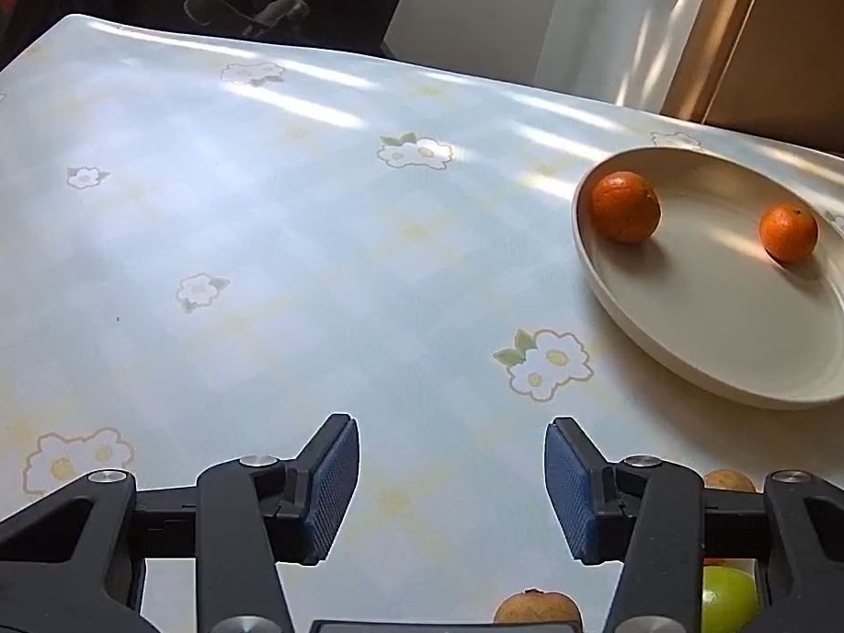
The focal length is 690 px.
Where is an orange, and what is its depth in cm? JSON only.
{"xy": [621, 200], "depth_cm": 35.9}
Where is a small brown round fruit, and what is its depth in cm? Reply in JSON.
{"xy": [534, 606], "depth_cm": 20.5}
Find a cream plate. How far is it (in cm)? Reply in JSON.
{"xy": [759, 333], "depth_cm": 34.5}
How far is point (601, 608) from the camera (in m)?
0.230
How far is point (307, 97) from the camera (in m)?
0.440
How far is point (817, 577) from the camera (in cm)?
6.4
